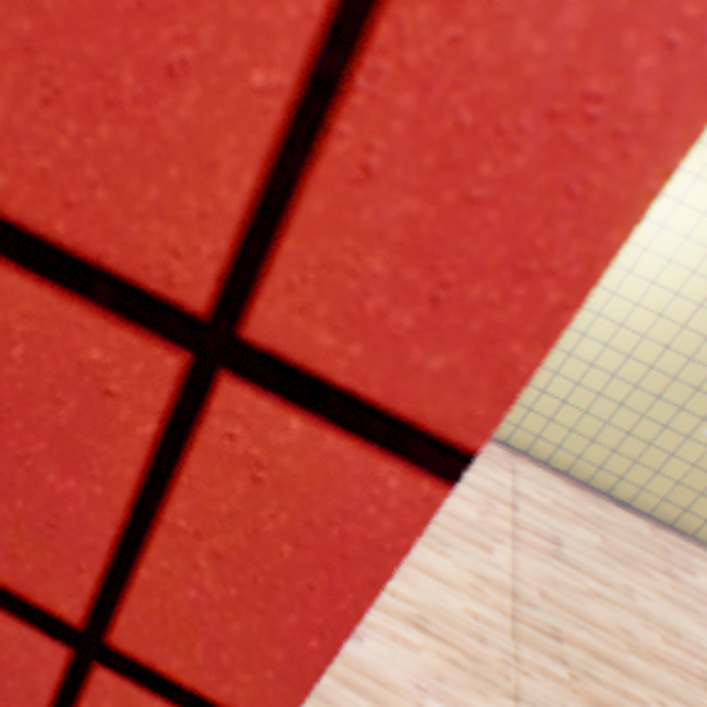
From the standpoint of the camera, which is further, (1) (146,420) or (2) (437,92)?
(1) (146,420)

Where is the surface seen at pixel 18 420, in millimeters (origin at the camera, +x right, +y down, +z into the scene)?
(-154, 31, 339)

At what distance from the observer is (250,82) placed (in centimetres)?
27

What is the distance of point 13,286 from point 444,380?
0.18m

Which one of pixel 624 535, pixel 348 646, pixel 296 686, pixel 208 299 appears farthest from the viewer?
pixel 624 535

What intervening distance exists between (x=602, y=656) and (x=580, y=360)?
293 centimetres

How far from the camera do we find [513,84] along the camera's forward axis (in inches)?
10.3

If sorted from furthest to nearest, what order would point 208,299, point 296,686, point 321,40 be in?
point 296,686
point 208,299
point 321,40

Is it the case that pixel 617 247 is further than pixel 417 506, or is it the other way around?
pixel 417 506

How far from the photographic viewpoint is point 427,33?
0.85ft

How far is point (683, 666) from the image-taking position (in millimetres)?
6744

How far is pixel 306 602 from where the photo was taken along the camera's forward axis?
351mm

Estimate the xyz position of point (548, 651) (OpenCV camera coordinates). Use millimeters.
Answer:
(1411, 2261, 6091)

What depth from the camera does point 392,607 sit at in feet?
18.7

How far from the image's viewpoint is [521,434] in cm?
860

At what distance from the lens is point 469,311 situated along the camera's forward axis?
29 cm

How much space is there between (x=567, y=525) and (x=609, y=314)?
79.9 inches

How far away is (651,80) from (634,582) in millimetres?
7940

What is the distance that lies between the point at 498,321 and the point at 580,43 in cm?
9

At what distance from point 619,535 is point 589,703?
8.46 feet

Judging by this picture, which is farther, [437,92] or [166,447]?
[166,447]

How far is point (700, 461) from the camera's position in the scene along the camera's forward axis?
331 inches

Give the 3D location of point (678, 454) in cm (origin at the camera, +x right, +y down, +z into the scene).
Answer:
(311, 105, 842)
